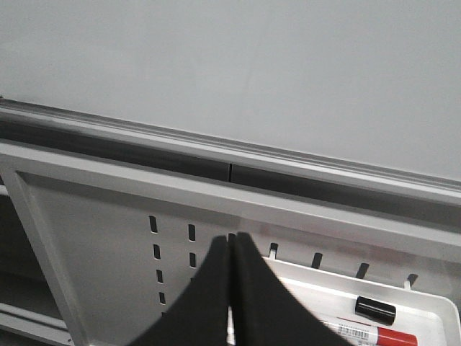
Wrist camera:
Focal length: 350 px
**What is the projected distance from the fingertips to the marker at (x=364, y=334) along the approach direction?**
about 13.2 centimetres

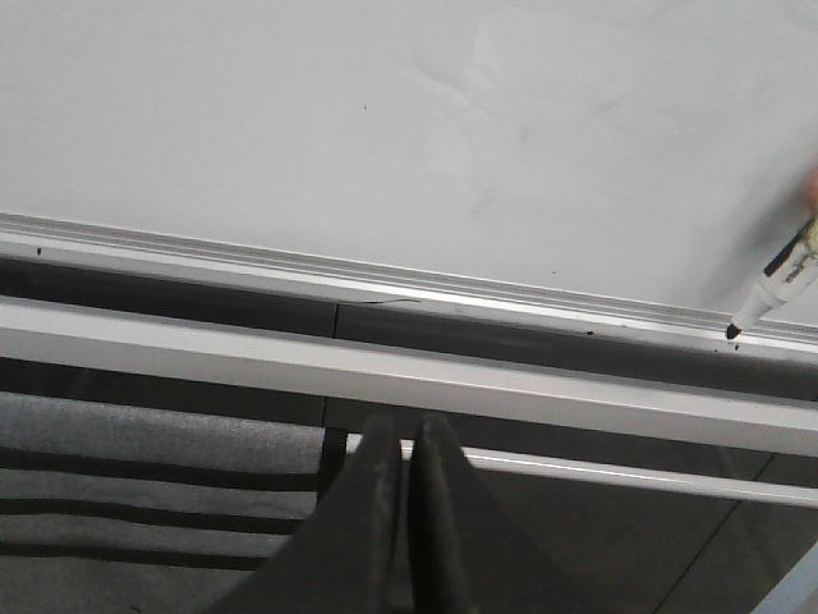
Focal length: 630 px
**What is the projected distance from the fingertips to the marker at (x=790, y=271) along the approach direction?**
about 12.3 centimetres

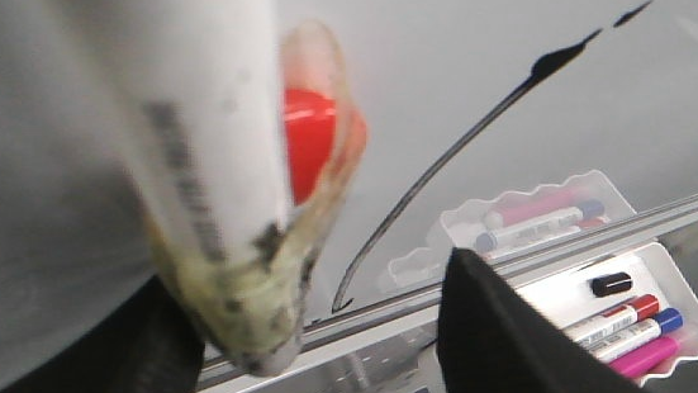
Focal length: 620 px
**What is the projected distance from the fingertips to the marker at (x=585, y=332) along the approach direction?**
about 27.9 centimetres

